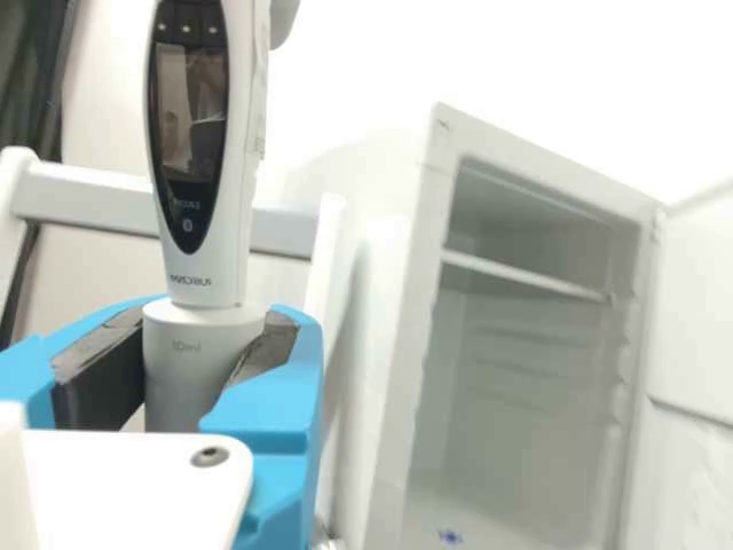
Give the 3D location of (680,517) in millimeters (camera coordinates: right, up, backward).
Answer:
(267, -209, -434)

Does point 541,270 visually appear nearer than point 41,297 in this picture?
Yes

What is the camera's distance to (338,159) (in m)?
0.542

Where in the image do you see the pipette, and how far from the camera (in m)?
[212, 264], 0.109 m

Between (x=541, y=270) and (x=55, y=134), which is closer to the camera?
(x=541, y=270)

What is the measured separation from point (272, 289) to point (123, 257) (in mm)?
632

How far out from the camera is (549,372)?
0.613 m

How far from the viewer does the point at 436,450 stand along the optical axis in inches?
29.27

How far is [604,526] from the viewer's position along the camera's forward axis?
533mm

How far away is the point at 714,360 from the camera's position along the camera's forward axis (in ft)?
1.399

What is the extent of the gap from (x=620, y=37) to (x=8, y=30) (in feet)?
3.742

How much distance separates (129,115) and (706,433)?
124.2 cm

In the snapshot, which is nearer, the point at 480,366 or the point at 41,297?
the point at 480,366

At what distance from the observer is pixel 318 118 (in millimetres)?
1194

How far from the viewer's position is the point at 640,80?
58.0 cm

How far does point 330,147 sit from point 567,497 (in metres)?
0.479

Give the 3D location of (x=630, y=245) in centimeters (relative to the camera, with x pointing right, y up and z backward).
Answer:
(28.4, 3.2, -55.2)

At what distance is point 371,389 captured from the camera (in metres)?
0.409
